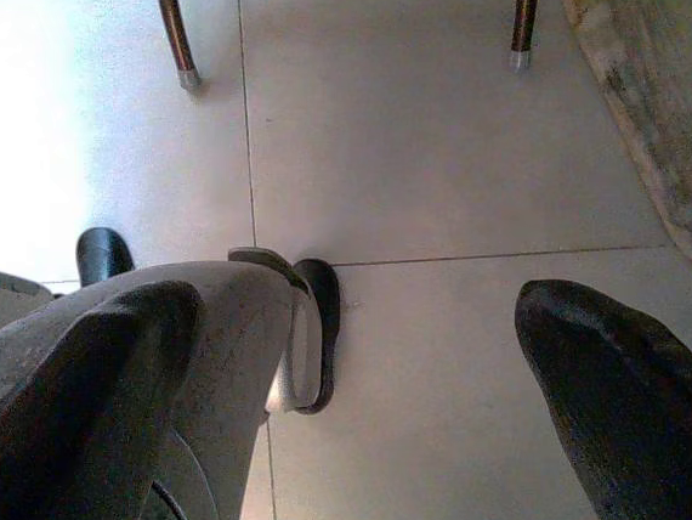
(1) For this image, determine the depth of pixel (x=435, y=423).
Solution: 61.3 cm
(2) what is distance of pixel (x=63, y=7) to the camera
Solution: 59.9 cm
(3) Camera-to-pixel (x=639, y=220) range?
Solution: 58.5 cm
(4) Okay, pixel (x=83, y=456) versus pixel (x=525, y=512): which one's closer to the camera?
Solution: pixel (x=83, y=456)
